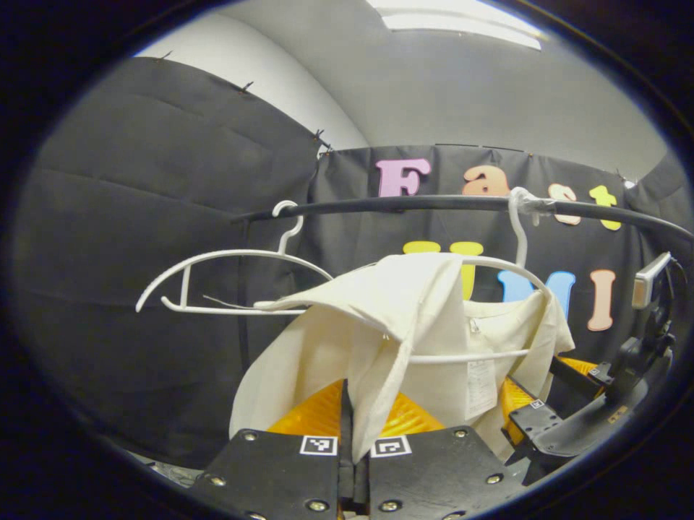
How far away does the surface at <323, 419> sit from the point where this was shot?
3.4 in.

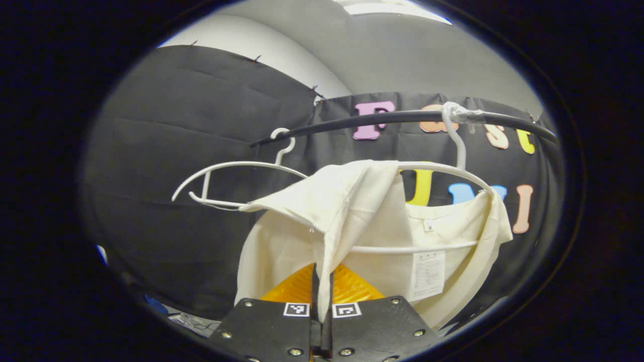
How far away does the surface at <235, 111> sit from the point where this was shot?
27.5 in.

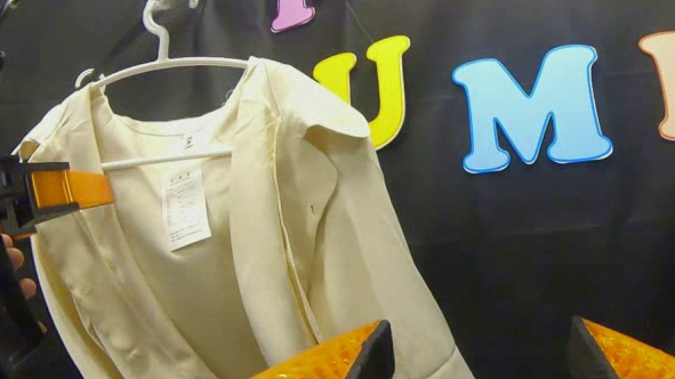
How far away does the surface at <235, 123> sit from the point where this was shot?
13.1 in.

